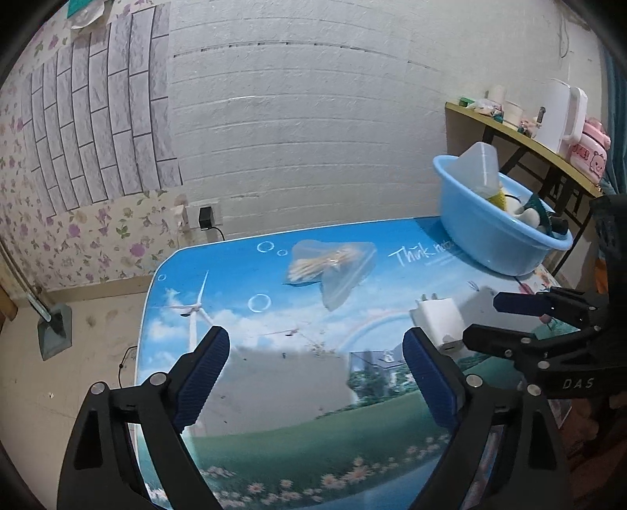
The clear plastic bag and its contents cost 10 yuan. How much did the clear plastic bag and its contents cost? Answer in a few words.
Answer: 10 yuan
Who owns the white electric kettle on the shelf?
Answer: The photo doesn't show who owns the kettle, so I can't tell.
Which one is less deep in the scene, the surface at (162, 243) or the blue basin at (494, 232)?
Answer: the blue basin at (494, 232)
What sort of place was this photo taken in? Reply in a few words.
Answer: A room inside a building
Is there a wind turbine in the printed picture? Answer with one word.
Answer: Yes
